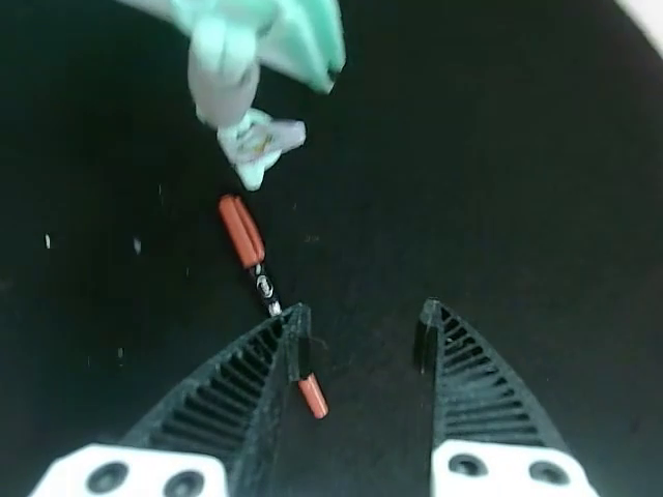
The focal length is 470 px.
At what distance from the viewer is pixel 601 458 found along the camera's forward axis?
335mm

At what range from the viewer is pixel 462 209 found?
0.318 meters

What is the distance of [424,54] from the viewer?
0.315 m

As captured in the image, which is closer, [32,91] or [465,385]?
[465,385]

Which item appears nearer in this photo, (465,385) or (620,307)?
(465,385)

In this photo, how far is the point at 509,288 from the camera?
1.061 feet

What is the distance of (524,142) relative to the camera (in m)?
0.329

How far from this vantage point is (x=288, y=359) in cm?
12.4

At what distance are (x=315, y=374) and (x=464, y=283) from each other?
11.6cm

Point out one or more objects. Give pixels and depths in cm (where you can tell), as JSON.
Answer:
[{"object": "pouch", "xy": [300, 25]}, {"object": "pen", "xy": [240, 229], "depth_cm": 28.3}]

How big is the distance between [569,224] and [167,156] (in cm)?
27.4

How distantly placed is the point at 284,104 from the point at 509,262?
7.27 inches

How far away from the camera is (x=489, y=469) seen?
7.5cm

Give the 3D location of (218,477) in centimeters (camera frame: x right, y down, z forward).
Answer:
(-1.9, 3.5, 7.3)

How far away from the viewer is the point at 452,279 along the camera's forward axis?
315mm

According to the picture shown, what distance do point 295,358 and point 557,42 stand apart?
0.322 metres

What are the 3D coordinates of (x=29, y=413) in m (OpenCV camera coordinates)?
(-0.176, 0.092, 0.261)
